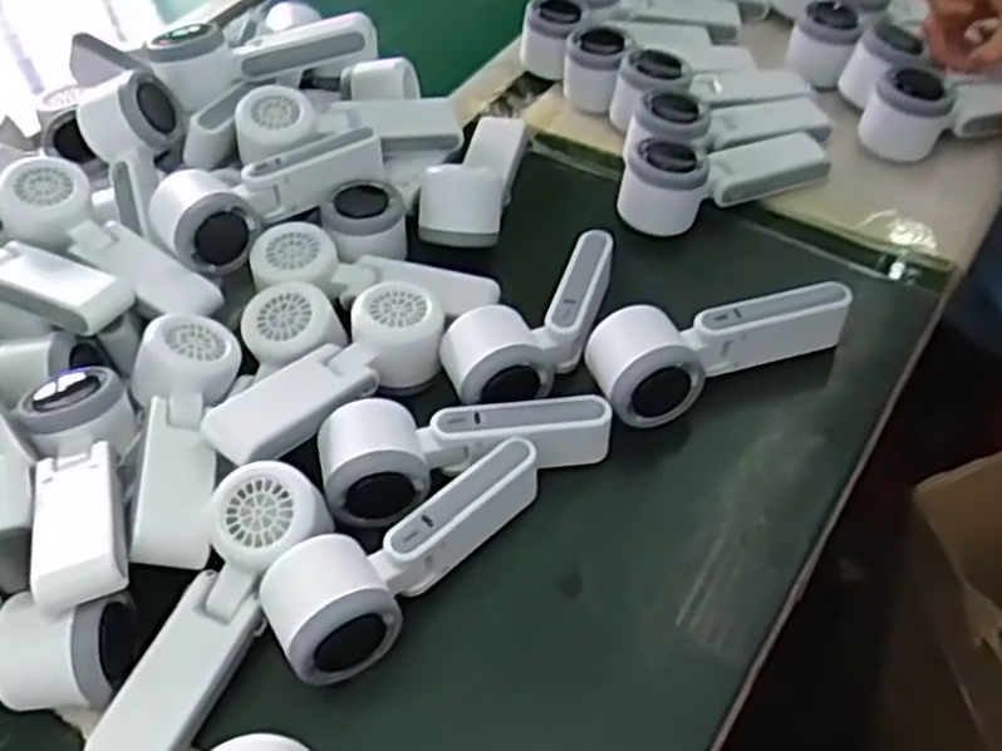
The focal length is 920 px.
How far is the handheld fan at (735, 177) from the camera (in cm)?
67.7
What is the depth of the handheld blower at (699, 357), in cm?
57.1
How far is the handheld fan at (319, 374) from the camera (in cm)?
55.5
